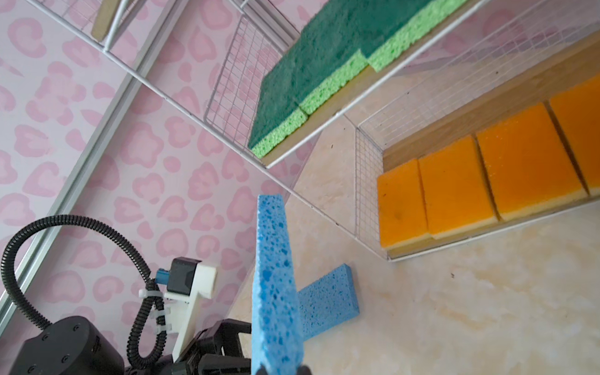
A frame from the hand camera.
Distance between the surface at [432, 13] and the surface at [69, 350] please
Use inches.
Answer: ~13.6 in
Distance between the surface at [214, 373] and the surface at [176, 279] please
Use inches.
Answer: ~3.6 in
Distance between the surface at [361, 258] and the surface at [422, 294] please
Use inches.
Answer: ~4.5 in
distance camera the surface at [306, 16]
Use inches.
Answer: ~27.2 in
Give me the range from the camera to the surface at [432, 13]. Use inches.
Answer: ~7.8 in
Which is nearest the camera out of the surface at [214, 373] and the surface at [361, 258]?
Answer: The surface at [214, 373]
